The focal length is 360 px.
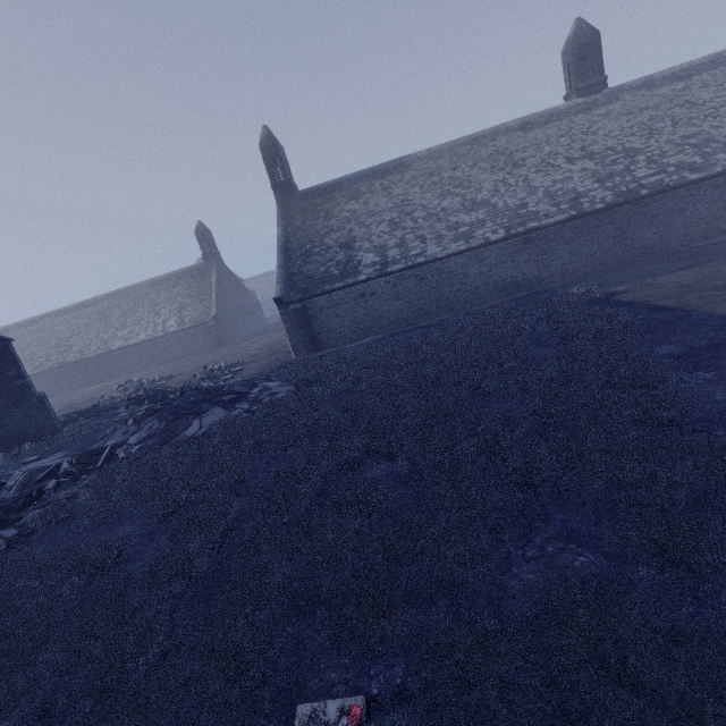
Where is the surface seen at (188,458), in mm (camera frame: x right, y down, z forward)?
(-4306, 2370, 8977)

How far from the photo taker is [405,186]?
68.8 ft

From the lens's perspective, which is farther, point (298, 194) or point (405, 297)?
point (298, 194)

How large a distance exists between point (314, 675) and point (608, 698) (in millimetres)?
2401

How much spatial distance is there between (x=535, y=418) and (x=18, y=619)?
814 centimetres

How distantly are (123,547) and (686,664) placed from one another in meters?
7.41

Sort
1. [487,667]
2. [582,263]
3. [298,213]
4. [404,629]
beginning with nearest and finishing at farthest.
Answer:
[487,667] < [404,629] < [582,263] < [298,213]

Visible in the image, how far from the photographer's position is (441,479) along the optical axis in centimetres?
475

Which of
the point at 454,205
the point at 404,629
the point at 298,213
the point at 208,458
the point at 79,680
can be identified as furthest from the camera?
the point at 298,213

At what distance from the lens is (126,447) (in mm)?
12047

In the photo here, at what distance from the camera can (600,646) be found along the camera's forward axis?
2.66 meters

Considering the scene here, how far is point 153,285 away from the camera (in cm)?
4047

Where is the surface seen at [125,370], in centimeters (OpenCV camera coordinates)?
(-2439, 76, 3725)

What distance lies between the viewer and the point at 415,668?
9.97 feet

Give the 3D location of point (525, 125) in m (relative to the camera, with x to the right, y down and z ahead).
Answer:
(9.67, -14.12, 21.56)

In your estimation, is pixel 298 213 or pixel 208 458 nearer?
pixel 208 458

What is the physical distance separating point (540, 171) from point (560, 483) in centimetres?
1967

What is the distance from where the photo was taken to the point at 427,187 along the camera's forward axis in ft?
67.1

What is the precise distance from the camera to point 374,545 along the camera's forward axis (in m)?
4.45

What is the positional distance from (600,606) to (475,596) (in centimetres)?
112

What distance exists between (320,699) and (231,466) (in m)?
5.21

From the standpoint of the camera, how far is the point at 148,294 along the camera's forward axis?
39.8 metres

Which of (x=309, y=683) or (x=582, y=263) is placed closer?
(x=309, y=683)
